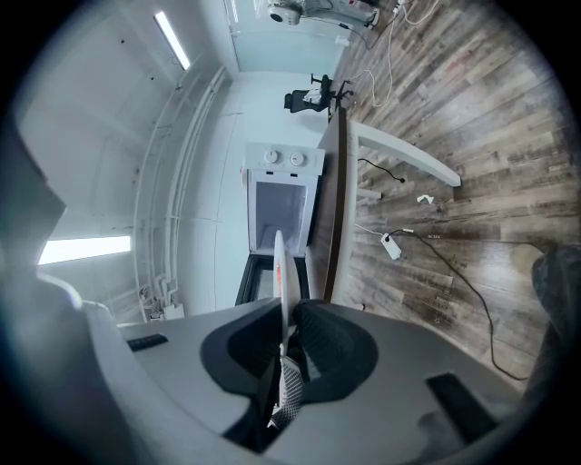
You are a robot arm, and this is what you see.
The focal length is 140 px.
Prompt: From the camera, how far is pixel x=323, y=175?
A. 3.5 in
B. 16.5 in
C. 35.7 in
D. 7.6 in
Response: B

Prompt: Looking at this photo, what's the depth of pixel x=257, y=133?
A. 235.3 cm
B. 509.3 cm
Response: A

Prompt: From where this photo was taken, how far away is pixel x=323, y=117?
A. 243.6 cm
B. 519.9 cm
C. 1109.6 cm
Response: A

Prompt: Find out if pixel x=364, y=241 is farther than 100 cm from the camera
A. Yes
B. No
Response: A

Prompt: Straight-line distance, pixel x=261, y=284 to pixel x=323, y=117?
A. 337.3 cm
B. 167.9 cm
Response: A

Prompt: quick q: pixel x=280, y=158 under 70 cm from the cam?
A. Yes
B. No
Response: A

